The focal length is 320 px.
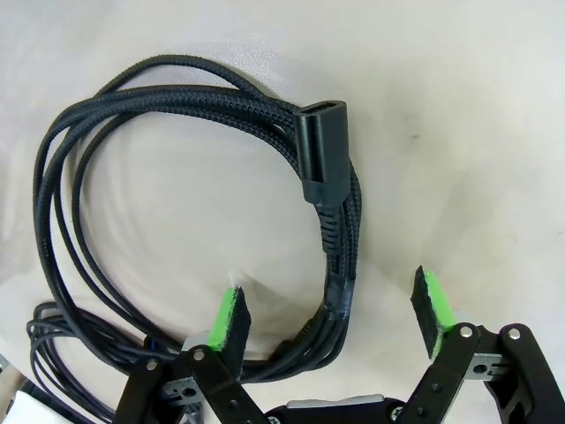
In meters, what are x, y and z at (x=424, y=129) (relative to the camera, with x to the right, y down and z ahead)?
(0.056, -0.035, 0.116)

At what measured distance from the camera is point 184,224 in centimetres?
14.5

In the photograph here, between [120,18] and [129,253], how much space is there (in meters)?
0.117

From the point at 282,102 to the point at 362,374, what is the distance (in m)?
0.160

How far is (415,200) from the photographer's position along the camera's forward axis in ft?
0.421

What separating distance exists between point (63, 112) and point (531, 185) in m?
0.222

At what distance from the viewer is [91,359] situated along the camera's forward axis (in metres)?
0.210

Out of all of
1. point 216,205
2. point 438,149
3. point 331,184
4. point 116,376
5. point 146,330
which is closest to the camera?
point 331,184

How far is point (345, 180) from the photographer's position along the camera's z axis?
0.101 metres

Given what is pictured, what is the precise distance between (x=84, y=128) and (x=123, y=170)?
28 mm

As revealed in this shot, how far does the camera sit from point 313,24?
104 mm

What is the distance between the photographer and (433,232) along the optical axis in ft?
0.438

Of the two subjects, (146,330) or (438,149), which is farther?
(146,330)

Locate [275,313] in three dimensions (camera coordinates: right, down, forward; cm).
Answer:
(-0.4, 5.0, 16.1)

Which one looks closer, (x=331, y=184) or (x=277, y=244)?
(x=331, y=184)

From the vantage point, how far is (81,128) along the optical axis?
0.121 m

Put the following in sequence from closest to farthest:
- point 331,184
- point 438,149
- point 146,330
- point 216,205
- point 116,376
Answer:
point 331,184
point 438,149
point 216,205
point 146,330
point 116,376

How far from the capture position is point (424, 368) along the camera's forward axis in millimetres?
170

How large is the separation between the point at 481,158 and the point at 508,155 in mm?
14

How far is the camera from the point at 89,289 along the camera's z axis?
174 mm

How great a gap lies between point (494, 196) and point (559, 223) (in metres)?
0.050

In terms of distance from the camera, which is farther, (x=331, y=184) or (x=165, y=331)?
(x=165, y=331)

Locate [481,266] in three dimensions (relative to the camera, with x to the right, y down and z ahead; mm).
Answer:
(99, 25, 138)
